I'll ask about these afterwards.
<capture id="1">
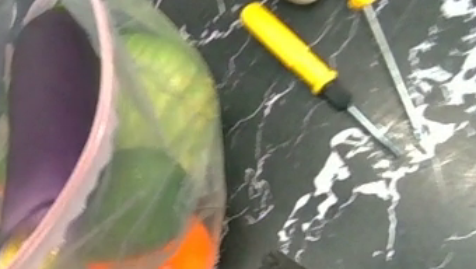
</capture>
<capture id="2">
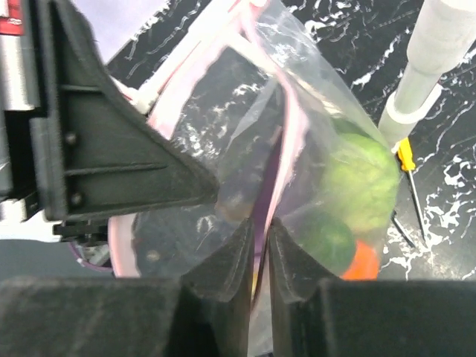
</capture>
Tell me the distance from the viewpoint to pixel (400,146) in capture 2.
0.422 meters

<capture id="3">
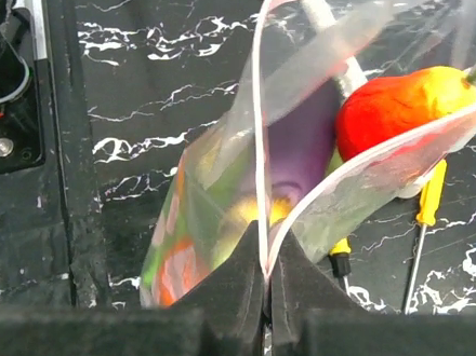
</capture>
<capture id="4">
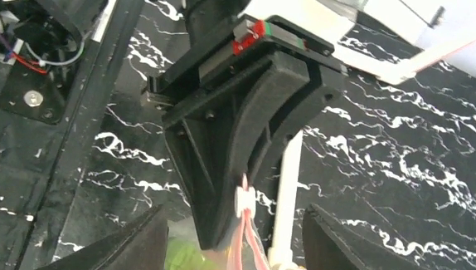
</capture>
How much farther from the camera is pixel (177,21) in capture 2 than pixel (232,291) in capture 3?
0.516 meters

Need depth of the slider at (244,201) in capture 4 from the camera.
0.195 meters

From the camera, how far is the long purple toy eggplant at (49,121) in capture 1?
0.239 meters

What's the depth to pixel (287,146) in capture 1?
0.448 meters

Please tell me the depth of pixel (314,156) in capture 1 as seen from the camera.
0.443 meters

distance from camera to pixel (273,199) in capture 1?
0.445 meters

